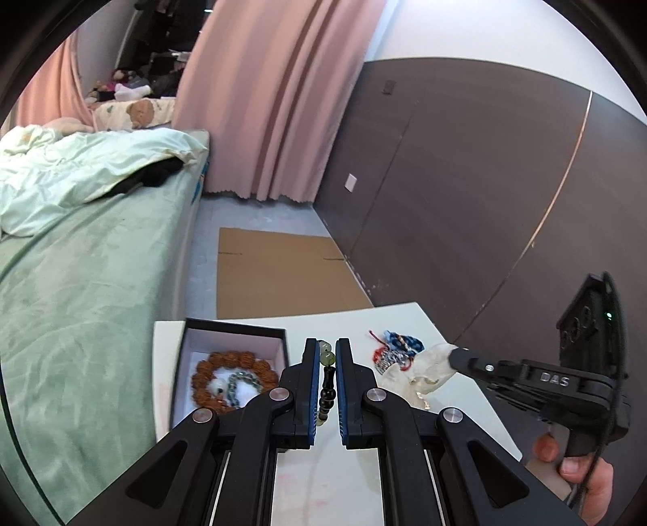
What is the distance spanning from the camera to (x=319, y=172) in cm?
158.3

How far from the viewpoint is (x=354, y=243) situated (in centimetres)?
131.0

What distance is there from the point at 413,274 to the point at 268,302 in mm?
579

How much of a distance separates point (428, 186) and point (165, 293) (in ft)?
2.980

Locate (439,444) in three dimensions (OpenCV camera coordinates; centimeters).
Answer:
(3.7, 5.3, 6.2)

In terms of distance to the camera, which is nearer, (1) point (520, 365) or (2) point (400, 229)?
(1) point (520, 365)

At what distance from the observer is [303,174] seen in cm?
154.7

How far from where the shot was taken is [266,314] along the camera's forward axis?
2.989 feet

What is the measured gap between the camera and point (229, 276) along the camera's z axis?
998mm

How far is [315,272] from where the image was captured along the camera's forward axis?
1.205 metres

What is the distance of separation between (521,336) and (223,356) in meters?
0.710

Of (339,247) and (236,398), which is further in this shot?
(339,247)

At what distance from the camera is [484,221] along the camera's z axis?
2.110 feet

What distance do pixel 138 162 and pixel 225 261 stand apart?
2.119 ft

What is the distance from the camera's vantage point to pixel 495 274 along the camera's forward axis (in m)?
0.609

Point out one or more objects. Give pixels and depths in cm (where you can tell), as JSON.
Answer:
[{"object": "sheer cream pouch", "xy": [425, 364], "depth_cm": 20.1}, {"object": "bed", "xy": [81, 304]}, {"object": "grey-green beaded bracelet", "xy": [239, 384]}, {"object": "brown beaded bracelet", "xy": [210, 372]}]

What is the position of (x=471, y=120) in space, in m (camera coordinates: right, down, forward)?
(0.513, -0.567, 0.629)

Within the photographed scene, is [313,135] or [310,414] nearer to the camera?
[310,414]
